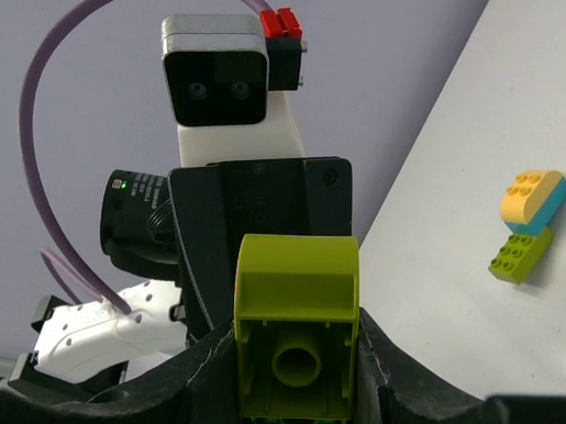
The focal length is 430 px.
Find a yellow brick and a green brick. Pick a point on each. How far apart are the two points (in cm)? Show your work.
Yellow brick: at (533, 186), depth ≈ 42.0 cm
Green brick: at (517, 258), depth ≈ 43.2 cm
Difference across the image ≈ 7.2 cm
Depth difference = 43.2 − 42.0 = 1.2 cm
Total distance = √(difference across the image² + depth difference²) = √(7.2² + 1.2²) = 7.3 cm
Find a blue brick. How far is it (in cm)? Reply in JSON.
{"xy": [555, 198], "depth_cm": 42.7}
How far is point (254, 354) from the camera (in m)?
0.122
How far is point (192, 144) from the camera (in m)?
0.194
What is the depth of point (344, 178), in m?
0.188
